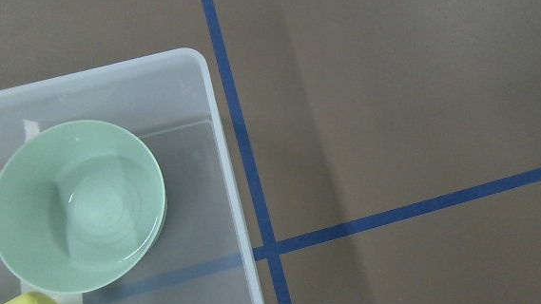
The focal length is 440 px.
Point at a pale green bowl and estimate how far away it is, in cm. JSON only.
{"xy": [83, 187], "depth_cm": 35.3}
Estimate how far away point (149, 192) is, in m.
0.351
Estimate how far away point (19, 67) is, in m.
0.381
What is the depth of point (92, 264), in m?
0.337
